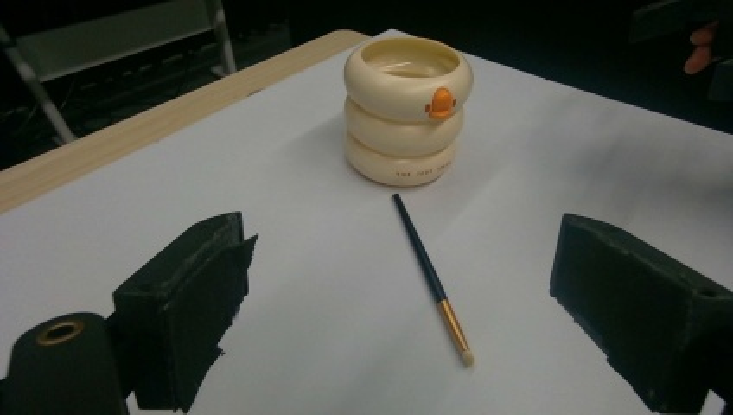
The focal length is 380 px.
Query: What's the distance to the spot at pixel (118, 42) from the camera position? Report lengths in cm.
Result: 144.3 centimetres.
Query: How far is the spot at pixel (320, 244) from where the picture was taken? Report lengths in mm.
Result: 284 millimetres.
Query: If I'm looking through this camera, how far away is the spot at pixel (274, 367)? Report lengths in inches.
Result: 8.7 inches.
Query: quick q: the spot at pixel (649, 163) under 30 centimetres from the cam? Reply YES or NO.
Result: NO.
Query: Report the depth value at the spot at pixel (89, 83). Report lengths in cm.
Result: 175.6 centimetres.
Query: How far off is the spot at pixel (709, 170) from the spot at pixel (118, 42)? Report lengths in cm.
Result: 179.3 centimetres.
